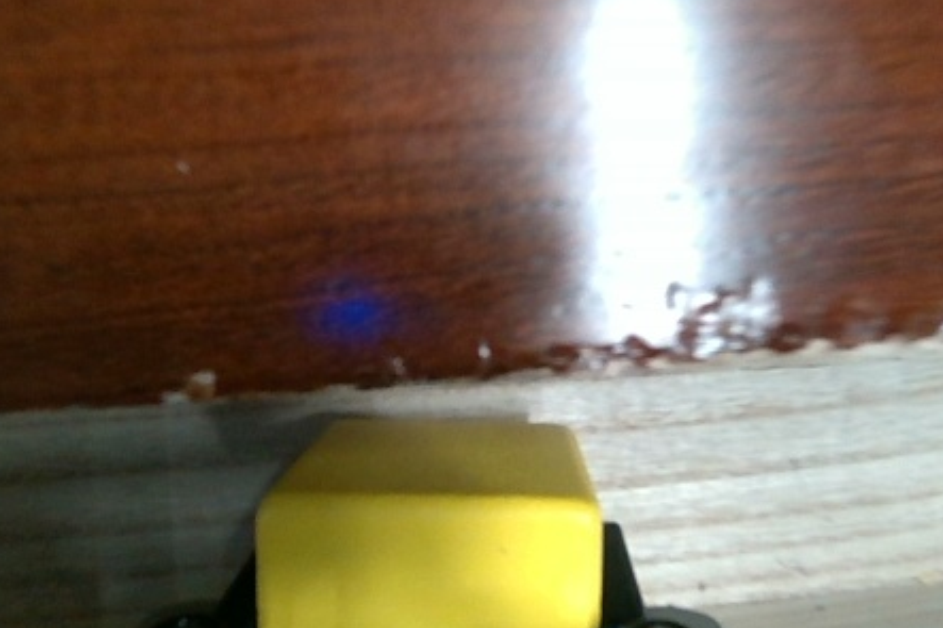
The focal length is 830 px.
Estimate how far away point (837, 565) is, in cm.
19.4
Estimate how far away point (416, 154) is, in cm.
9.3
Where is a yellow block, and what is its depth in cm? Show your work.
Position in the image: (426, 550)
Edge pixels: (258, 598), (599, 598)
Size in the image = 599 − 258 = 341 px
Physical size ≈ 5.0 cm
Distance from the camera = focal length × physical size / size in the image = 830 × 5.0 / 341 = 12.2 cm
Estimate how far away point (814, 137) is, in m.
0.099
